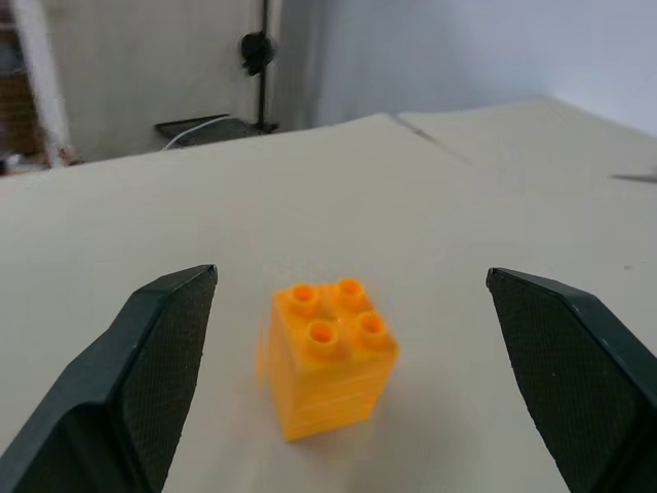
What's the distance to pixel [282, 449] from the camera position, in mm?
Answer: 127 millimeters
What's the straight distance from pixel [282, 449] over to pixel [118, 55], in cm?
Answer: 87.2 centimeters
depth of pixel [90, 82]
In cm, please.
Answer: 77.6 centimeters
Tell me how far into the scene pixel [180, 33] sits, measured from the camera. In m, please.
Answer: 0.791 meters
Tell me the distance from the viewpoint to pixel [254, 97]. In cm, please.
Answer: 91.5 centimeters
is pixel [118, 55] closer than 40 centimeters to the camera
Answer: no
